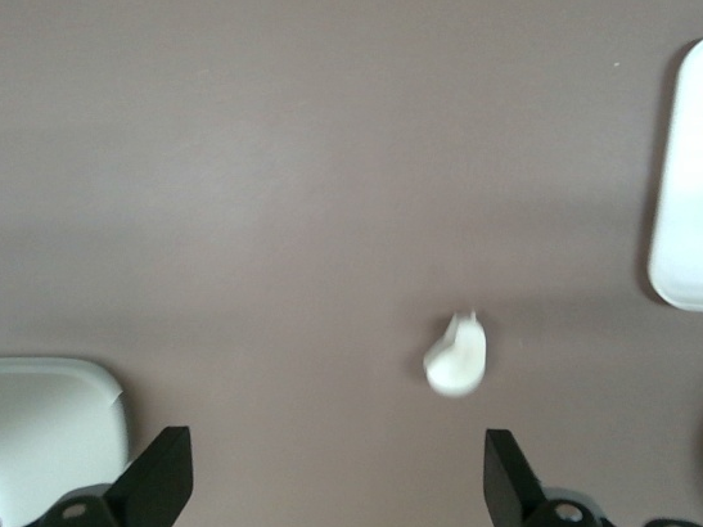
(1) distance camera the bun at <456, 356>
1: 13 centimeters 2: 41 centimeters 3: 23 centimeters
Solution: 2: 41 centimeters
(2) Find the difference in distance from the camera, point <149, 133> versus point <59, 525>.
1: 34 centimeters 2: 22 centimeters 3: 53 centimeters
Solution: 1: 34 centimeters
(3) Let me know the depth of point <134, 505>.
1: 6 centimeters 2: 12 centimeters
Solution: 2: 12 centimeters
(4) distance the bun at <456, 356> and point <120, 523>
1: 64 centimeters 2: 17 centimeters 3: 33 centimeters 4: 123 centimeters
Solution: 3: 33 centimeters
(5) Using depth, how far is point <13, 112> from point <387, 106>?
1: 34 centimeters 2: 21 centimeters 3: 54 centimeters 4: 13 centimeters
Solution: 1: 34 centimeters
